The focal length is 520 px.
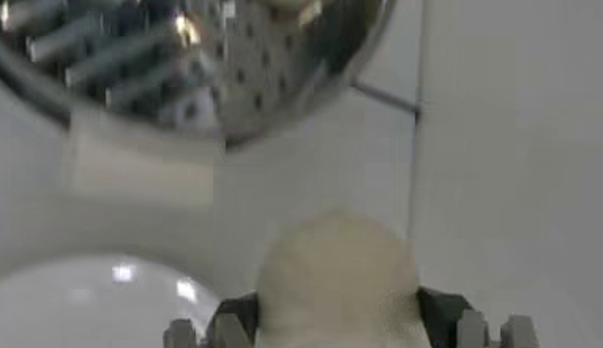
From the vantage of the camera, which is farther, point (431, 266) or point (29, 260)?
point (431, 266)

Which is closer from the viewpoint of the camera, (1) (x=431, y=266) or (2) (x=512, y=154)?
(2) (x=512, y=154)

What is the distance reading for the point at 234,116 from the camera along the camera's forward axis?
14.77 inches

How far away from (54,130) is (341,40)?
265mm

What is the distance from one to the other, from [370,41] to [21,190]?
1.032 feet

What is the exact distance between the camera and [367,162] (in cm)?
58.8

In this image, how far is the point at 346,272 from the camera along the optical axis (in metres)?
0.23

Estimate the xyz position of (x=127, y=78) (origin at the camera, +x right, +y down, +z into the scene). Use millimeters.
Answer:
(-114, -62, 345)

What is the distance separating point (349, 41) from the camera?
362 mm

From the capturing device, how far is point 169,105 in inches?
14.01

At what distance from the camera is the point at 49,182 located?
1.487ft

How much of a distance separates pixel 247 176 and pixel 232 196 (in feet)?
0.08

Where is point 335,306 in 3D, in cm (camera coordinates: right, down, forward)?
(1.5, 5.7, 22.3)

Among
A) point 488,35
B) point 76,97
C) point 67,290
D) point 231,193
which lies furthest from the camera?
point 488,35

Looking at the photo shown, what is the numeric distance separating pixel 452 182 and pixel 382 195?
3.09 inches

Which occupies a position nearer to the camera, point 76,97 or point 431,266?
point 76,97

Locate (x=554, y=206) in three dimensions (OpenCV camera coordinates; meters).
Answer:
(0.228, 0.029, 0.459)

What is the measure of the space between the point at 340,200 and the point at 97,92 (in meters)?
0.30

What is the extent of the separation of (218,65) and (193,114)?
0.135 ft

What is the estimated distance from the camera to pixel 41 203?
1.474 feet

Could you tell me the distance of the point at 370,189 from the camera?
1.924 feet

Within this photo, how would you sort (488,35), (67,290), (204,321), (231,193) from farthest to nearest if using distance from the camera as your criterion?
(488,35) > (231,193) > (204,321) > (67,290)

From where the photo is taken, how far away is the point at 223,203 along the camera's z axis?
515 millimetres
